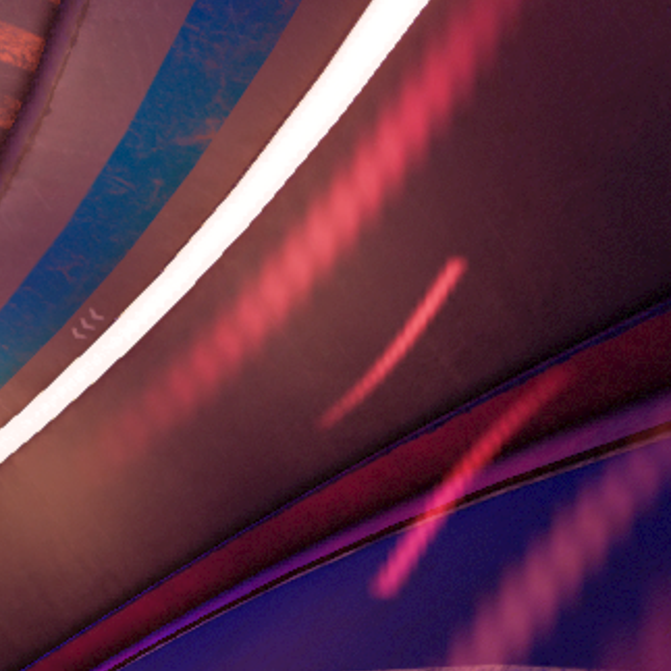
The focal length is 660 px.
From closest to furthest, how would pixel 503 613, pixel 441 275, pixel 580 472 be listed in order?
pixel 503 613
pixel 580 472
pixel 441 275

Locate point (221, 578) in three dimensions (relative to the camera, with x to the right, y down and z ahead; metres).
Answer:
(-3.46, 7.61, 20.59)

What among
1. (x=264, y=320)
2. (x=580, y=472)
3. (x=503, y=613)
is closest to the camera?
(x=503, y=613)

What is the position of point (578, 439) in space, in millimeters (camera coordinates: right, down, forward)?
(4289, 1844, 11099)

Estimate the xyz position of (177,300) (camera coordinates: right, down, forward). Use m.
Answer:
(-4.29, -0.87, 19.67)

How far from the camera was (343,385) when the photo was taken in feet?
54.9

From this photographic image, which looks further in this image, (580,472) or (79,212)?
(79,212)

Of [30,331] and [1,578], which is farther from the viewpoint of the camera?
[1,578]

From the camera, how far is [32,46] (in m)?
13.8

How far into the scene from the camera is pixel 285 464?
742 inches

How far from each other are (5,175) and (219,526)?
11.1m

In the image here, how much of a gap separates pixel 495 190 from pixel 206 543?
48.5 feet

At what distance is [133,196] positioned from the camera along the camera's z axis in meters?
17.2

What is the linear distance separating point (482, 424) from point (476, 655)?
24.1ft

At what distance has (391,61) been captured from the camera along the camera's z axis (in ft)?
41.3

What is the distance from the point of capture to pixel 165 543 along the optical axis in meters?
22.1

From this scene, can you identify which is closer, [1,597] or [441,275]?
[441,275]

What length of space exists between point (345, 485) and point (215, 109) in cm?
921

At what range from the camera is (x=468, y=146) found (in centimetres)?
1220

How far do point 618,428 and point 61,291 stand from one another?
1563cm

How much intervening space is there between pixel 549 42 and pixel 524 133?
4.71 ft

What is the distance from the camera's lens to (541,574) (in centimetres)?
750

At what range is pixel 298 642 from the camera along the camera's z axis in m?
11.3
